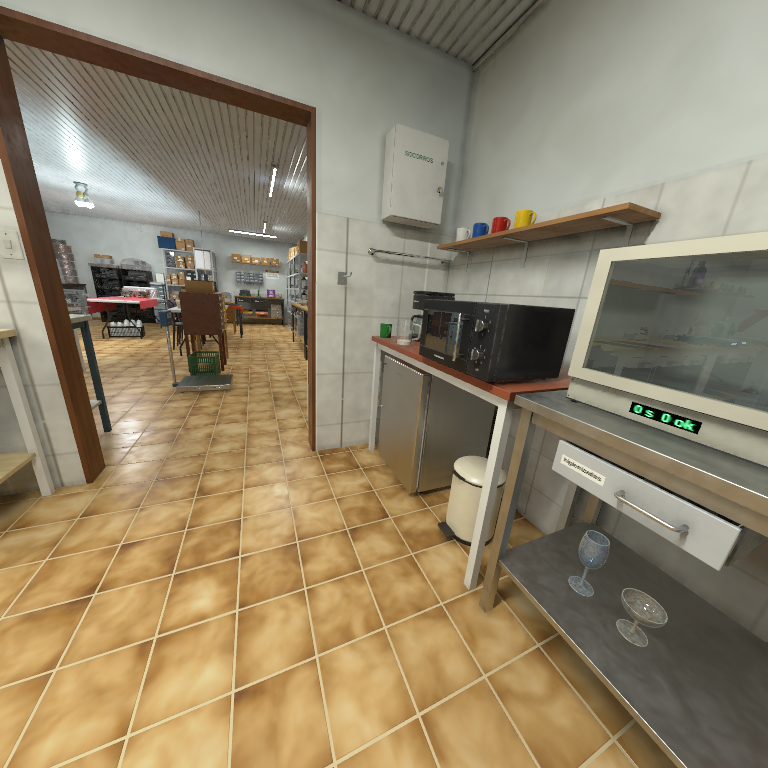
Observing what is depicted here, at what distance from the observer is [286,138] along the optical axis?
285.9cm

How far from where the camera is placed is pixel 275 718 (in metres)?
0.80

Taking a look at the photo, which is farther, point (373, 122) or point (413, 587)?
point (373, 122)

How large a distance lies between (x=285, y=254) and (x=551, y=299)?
31.252 ft

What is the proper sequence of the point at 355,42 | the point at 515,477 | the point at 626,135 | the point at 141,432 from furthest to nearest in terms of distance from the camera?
the point at 141,432 → the point at 355,42 → the point at 626,135 → the point at 515,477

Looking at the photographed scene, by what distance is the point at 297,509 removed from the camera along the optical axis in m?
1.58

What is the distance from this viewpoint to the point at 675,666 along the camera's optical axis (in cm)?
76.5

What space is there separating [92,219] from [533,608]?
1129.9 centimetres

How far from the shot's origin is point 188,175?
4033 mm

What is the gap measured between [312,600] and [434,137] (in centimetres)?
244.8

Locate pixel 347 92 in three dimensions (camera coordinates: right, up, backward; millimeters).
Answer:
(-204, 1627, -1610)

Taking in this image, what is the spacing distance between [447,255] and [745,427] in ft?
6.23

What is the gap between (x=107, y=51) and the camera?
124.8 centimetres

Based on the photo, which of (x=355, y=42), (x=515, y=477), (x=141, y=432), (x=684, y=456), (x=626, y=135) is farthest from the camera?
(x=141, y=432)

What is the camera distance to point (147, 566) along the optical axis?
3.951 feet

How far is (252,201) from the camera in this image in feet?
16.51

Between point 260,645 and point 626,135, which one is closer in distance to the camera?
point 260,645

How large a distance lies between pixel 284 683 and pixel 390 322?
6.131 feet

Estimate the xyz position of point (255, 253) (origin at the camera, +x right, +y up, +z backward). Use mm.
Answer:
(-3970, 4032, -8913)

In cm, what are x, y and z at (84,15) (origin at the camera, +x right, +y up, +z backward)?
(-123.1, 151.4, -118.5)

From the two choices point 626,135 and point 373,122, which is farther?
point 373,122

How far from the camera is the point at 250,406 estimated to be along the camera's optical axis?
2899 mm

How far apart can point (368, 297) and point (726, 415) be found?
1.75 m
